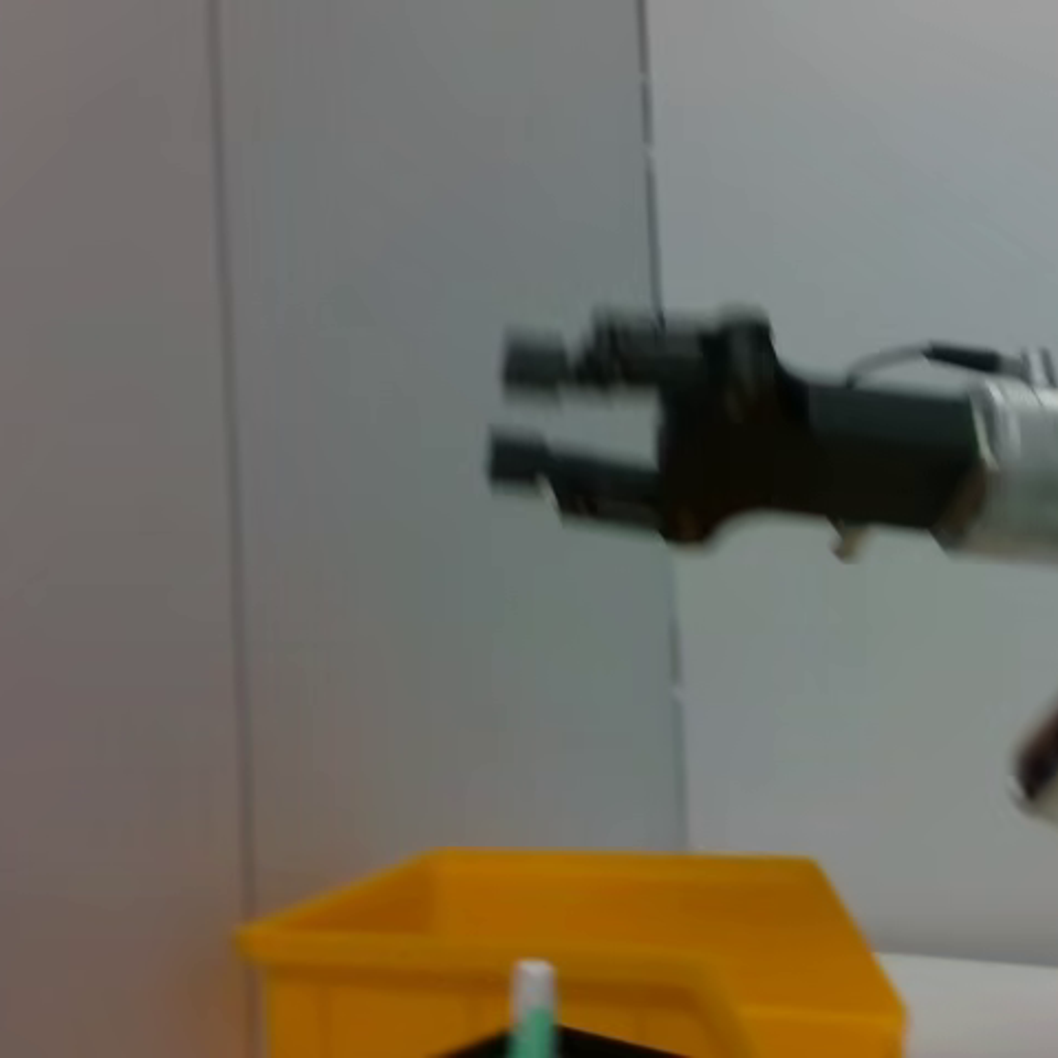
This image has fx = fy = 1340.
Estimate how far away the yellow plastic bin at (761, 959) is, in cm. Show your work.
Physical size: about 23.9 cm
Edges: (245, 954), (869, 954)
Size in the image = 869 - 245 = 624 px
Depth = focal length * physical size / size in the image = 1340 * 23.9 / 624 = 51.3 cm
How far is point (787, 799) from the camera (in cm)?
86.7
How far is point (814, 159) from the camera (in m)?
0.869
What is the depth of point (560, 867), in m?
0.583
